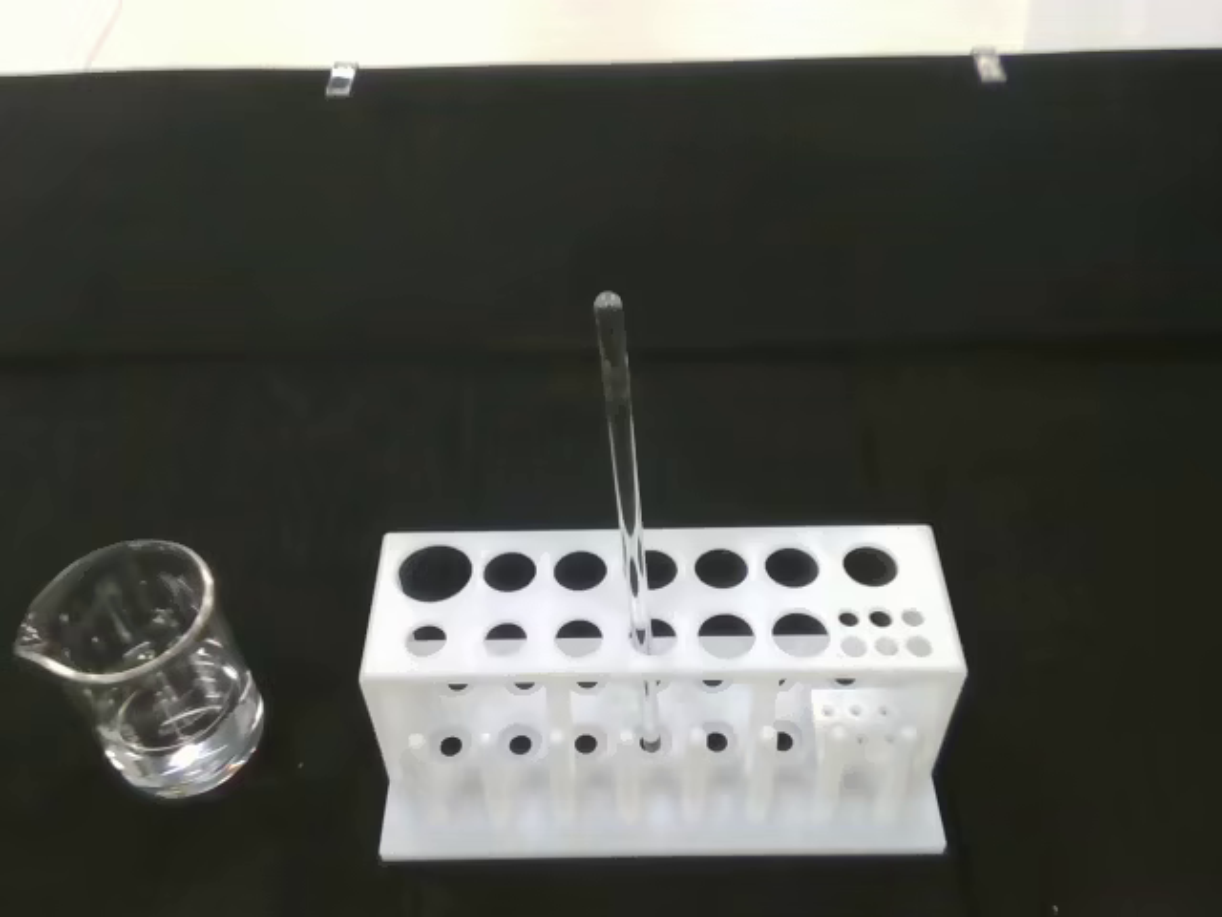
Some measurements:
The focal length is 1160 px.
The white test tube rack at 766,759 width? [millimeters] 132 millimeters wide.
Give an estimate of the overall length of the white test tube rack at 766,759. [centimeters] Somewhere around 22.6 centimeters.
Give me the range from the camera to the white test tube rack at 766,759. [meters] Maybe 0.447 meters.
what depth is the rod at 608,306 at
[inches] That's 13.2 inches.
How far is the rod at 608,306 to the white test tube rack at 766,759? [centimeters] Close to 20.4 centimeters.
